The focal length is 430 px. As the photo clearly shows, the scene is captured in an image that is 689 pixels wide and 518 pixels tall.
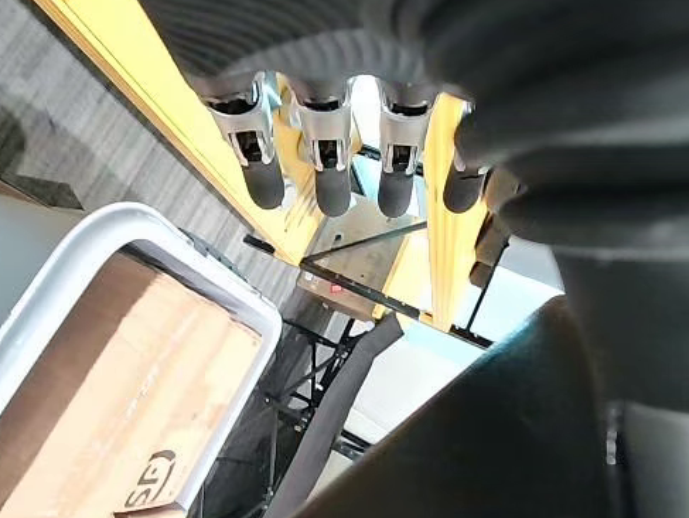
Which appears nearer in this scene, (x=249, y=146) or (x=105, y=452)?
(x=249, y=146)

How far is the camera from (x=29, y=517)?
1.197 ft

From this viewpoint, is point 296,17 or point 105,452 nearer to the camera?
point 296,17

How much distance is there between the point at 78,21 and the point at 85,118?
0.961 feet

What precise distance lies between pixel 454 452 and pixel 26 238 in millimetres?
430

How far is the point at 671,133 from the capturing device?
0.134 feet

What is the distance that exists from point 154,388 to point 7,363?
0.483 ft

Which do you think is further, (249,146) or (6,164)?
(6,164)

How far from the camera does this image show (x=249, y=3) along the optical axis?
6.9 cm

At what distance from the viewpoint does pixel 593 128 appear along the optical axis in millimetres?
44

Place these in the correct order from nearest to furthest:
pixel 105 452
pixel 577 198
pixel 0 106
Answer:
pixel 577 198 < pixel 105 452 < pixel 0 106

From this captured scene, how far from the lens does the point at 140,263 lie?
40.5cm

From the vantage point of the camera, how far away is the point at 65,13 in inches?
21.19

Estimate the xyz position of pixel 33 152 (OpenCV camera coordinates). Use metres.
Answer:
(-0.512, -0.175, 0.750)

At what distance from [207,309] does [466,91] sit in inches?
17.96

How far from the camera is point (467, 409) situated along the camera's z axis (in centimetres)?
7.4

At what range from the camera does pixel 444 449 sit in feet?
0.228

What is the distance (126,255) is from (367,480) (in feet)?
1.294

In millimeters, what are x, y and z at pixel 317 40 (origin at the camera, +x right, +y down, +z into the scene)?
(-4, -37, 75)

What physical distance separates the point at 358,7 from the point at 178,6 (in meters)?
0.030

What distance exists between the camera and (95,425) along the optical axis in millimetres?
397

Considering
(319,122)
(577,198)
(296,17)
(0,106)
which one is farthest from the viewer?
(0,106)

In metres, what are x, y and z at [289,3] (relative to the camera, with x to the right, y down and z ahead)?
(-0.008, -0.039, 0.068)
